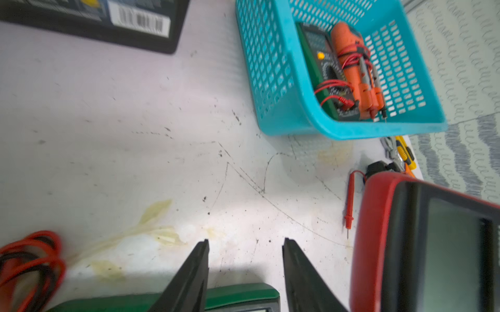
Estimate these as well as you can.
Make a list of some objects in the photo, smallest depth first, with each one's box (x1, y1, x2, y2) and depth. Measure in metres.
1. turquoise plastic basket: [236, 0, 447, 140], 0.160 m
2. orange tool: [345, 170, 366, 239], 0.260 m
3. red black cable: [314, 79, 355, 110], 0.262 m
4. green multimeter: [296, 23, 360, 121], 0.278 m
5. orange tool: [330, 22, 385, 119], 0.309 m
6. red black cable: [338, 43, 373, 71], 0.310 m

